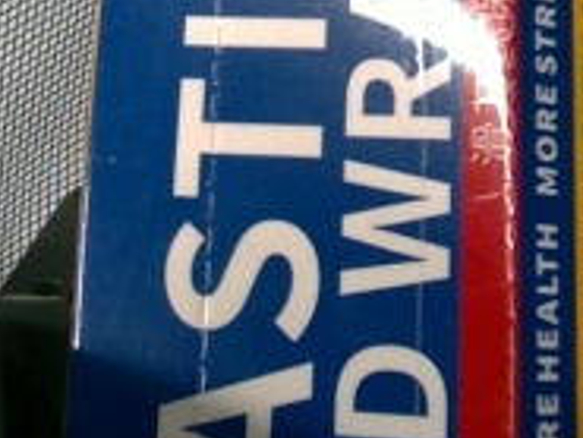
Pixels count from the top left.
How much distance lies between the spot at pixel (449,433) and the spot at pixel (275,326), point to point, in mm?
16 mm

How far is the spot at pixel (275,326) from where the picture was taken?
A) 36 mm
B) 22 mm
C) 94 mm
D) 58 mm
D)

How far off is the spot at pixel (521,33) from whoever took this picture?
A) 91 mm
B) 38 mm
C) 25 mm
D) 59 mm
D)

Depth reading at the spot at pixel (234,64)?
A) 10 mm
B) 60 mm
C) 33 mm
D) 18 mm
B)

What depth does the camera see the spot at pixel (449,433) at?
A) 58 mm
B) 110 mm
A)

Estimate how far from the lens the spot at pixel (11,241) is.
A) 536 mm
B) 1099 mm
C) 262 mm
C)

